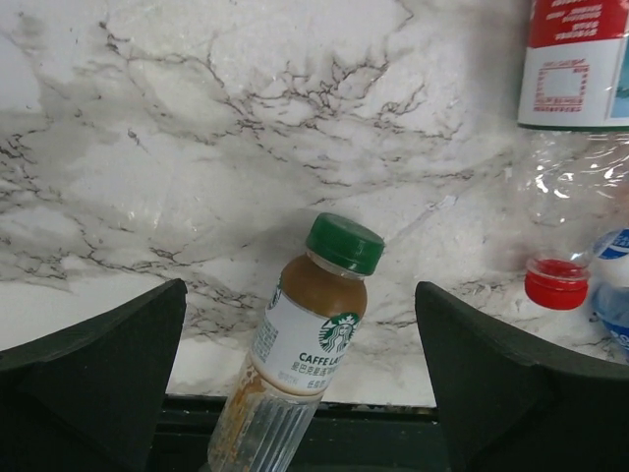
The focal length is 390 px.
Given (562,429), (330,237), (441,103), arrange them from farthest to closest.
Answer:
(441,103) → (330,237) → (562,429)

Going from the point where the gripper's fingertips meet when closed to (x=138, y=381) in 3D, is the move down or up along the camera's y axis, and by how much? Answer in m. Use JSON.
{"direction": "down", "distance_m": 0.021}

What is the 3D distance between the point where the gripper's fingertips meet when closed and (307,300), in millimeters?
47

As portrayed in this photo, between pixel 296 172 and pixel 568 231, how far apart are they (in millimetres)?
183

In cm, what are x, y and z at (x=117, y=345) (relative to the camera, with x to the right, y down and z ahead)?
(-5.1, 2.7, 9.8)

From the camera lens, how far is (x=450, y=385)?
0.111 meters

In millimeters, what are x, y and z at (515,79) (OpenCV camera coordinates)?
(113, -93, 218)

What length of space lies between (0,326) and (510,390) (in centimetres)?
28.4

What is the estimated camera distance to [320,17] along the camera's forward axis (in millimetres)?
199

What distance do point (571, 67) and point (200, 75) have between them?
7.03 inches

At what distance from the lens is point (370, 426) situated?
0.285m

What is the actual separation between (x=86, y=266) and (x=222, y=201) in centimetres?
9.2

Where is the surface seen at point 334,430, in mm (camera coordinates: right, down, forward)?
(12, 140, 283)

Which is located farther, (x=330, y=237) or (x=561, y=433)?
(x=330, y=237)

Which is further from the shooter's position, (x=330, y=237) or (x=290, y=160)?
(x=290, y=160)

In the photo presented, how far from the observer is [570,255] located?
0.844 feet

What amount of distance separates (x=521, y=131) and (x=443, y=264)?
0.092 metres

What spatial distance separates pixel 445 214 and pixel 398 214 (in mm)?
30

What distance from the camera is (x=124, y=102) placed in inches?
7.99

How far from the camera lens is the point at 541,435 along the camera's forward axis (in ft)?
0.221

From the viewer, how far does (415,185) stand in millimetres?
232

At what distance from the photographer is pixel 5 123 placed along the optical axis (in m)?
0.201

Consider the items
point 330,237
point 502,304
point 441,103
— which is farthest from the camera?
point 502,304

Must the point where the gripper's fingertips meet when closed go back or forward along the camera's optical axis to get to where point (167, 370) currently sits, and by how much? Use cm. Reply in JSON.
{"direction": "back", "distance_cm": 1.8}

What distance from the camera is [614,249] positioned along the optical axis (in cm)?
22.4

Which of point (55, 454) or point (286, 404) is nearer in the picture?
point (55, 454)

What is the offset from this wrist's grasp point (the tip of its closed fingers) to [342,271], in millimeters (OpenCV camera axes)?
(19, -3, 48)
